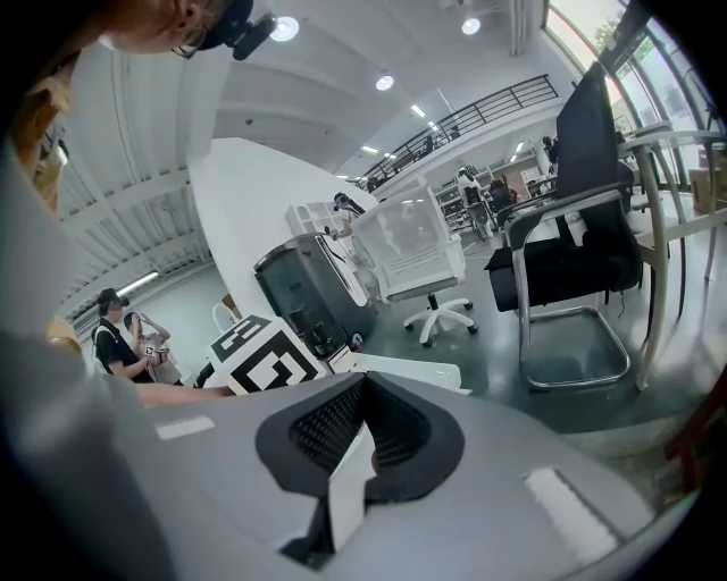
Q: Find the depth of the spot at pixel (521, 302). In feet, please.
A: 1.2 ft
Q: Given the spot at pixel (216, 233) and the spot at pixel (265, 162), return the one farther from the camera.
A: the spot at pixel (265, 162)
Q: From where the camera is, is the spot at pixel (449, 157) the more distant one compared to the spot at pixel (283, 296)? Answer yes or no.
A: yes
Q: Guess how far the spot at pixel (228, 244) is from the lens. In feet, please.
A: 3.9 ft
